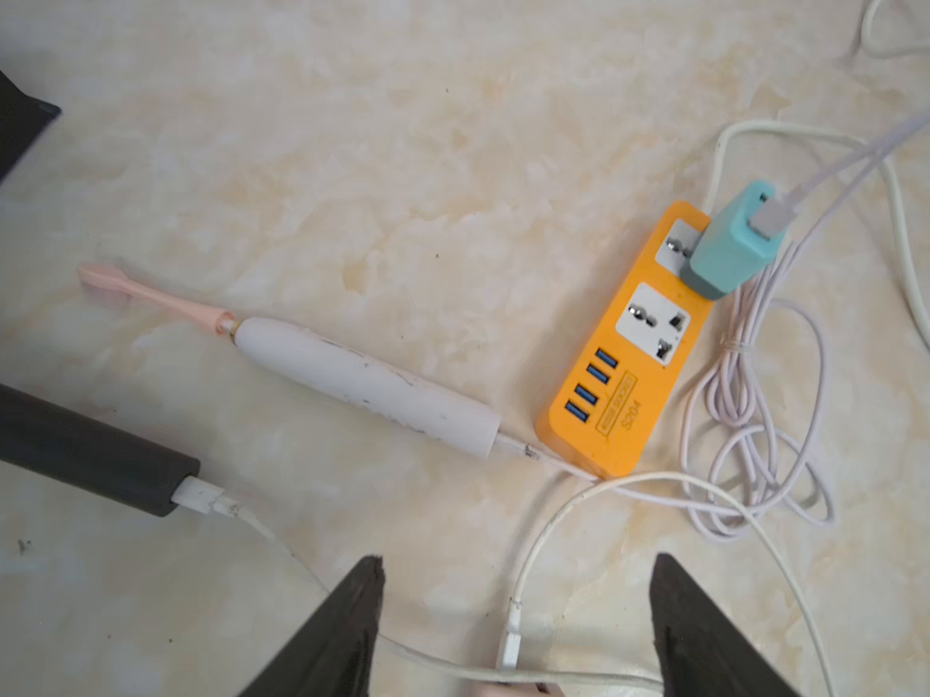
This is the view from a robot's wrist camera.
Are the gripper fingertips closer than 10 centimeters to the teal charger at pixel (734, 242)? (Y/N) N
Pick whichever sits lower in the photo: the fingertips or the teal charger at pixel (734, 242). the fingertips
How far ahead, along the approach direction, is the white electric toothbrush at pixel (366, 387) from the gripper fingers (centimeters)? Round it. 10 centimeters
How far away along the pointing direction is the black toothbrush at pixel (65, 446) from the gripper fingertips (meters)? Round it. 0.07 meters
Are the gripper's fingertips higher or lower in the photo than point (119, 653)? higher
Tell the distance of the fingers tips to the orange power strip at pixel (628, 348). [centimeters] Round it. 14 centimeters
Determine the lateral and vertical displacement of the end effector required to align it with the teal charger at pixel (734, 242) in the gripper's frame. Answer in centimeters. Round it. right 10 centimeters; up 5 centimeters
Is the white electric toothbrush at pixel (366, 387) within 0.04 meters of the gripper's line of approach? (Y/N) N
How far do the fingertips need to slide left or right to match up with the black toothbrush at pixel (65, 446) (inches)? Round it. left 7 inches
